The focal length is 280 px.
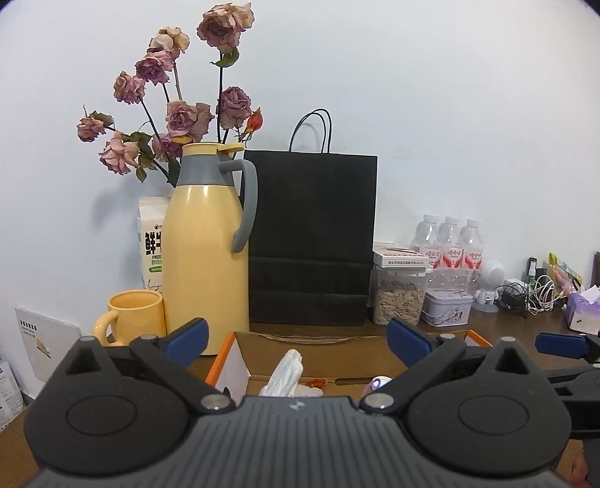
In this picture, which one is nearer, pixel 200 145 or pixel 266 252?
pixel 200 145

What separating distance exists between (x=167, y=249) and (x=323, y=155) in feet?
1.035

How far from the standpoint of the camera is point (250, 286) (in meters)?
0.522

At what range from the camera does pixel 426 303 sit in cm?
54.1

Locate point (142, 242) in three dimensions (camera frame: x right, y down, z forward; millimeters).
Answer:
(-270, -15, 433)

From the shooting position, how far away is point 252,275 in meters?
0.520

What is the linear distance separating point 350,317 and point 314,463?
0.502 meters

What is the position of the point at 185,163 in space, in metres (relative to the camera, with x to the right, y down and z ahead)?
(-0.166, -0.128, 0.373)

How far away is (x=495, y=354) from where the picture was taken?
0.235 feet

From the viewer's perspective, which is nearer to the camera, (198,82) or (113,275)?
(198,82)

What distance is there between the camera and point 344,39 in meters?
0.536

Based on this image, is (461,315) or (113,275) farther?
(113,275)

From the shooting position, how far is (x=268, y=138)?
58.4 cm

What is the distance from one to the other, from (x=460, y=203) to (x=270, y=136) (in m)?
0.484

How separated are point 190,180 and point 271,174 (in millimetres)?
174

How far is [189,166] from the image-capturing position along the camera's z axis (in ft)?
1.212

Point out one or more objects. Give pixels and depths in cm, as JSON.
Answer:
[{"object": "black paper bag", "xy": [311, 240], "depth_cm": 51.3}, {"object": "yellow mug", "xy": [131, 316], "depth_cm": 34.7}, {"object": "yellow thermos jug", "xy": [207, 251], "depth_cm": 36.6}]

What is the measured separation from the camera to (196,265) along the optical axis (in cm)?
36.5
